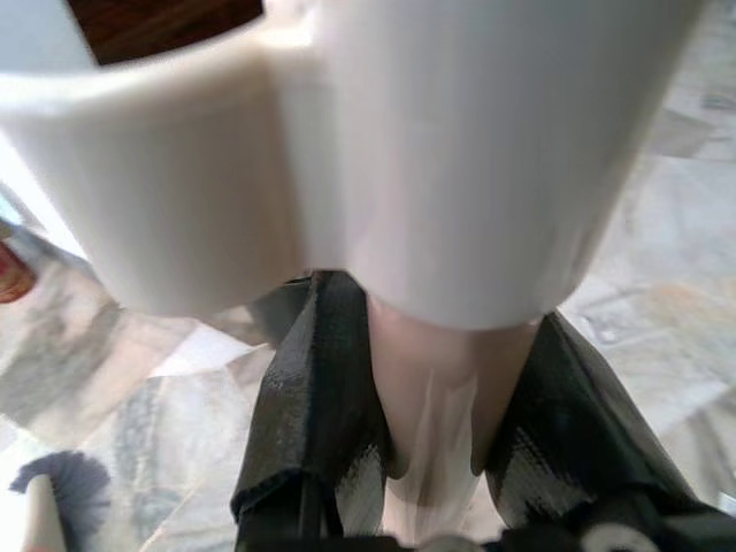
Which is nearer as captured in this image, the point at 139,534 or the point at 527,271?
the point at 527,271

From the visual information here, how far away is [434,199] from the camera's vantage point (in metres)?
0.053

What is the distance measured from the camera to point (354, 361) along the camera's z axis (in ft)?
0.207

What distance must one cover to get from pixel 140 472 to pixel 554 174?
0.889 metres

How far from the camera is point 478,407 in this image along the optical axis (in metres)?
0.062

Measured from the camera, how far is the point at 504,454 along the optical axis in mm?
68

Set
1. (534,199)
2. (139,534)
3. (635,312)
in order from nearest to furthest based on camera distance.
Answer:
(534,199)
(139,534)
(635,312)

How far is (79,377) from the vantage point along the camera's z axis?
2.903 ft

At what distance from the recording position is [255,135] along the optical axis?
0.053 meters

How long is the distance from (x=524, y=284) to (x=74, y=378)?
1027mm

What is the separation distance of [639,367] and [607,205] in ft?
3.021

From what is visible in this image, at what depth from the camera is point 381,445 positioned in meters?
0.061

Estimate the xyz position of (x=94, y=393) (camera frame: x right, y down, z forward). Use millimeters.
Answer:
(-508, 228, 863)

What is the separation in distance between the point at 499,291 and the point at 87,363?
1030mm

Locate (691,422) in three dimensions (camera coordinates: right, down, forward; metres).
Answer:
(0.542, 0.253, 0.777)

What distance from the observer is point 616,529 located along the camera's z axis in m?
0.058

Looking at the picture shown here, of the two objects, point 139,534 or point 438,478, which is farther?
point 139,534
